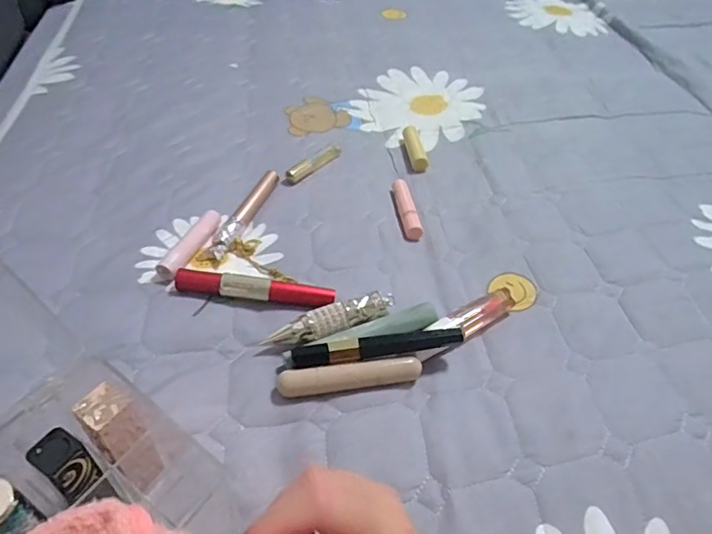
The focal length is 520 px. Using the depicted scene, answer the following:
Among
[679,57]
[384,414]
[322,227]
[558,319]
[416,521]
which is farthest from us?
[679,57]

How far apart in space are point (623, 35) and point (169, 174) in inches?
31.35

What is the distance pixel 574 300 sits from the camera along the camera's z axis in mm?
456

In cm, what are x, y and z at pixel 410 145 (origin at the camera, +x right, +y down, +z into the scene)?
(6.3, -14.1, 60.6)

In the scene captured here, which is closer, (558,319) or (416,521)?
(416,521)

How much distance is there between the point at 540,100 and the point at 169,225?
531mm

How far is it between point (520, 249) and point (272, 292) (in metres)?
0.243

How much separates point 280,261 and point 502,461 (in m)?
0.243

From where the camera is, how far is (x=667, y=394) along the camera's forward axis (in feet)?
1.298

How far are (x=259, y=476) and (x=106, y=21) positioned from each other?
0.725 m

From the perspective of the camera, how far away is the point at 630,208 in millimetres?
549

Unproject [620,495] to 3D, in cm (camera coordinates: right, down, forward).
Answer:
(17.1, 14.7, 33.7)

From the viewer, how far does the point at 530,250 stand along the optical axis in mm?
501

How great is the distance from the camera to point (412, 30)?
84.1cm

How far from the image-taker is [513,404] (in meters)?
0.380

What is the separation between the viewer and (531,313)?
1.464ft

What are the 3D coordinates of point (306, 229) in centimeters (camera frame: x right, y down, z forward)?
(-4.7, -3.6, 50.1)

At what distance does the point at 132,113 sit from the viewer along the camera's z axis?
59.8cm

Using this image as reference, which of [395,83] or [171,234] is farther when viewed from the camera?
[395,83]

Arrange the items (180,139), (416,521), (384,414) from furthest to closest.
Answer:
(180,139)
(384,414)
(416,521)

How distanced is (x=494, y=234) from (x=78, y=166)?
42.3cm

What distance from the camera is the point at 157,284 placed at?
1.416 ft

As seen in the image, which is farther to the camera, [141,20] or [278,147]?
[141,20]
